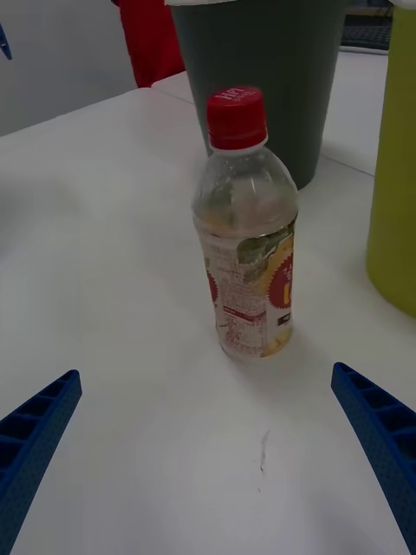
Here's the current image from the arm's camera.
Q: What's the minimum gripper opening that fits around the bottle located at <247, 229>?
A: Around 6.3 centimeters.
Q: Give me the range from the camera to the bottle located at <247, 229>.
A: Around 20.1 centimeters.
